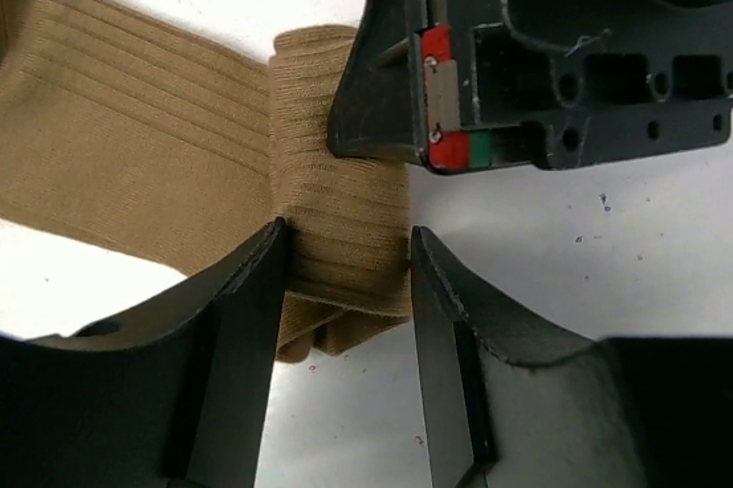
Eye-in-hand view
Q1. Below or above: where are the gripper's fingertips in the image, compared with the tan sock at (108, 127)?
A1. below

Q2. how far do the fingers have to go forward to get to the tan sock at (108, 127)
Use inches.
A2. about 1.9 in

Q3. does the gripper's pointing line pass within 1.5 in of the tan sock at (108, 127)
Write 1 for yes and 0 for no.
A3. 0

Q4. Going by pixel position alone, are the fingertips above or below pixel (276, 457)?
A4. above

